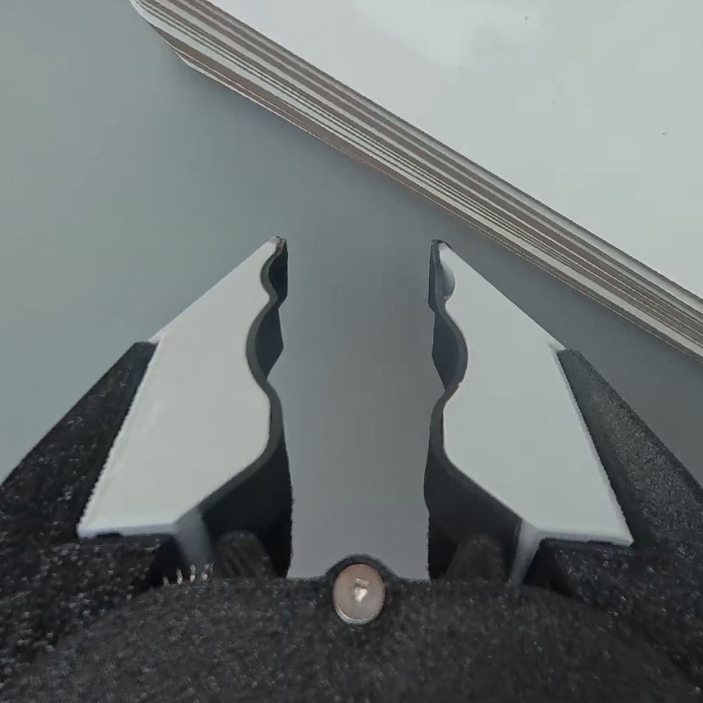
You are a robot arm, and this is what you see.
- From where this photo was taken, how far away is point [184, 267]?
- about 8.3 inches
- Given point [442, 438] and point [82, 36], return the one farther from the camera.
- point [82, 36]
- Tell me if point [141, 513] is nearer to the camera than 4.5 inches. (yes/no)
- yes
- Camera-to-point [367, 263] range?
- about 8.4 inches
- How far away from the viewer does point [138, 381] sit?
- about 3.4 inches
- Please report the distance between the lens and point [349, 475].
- about 9.1 inches
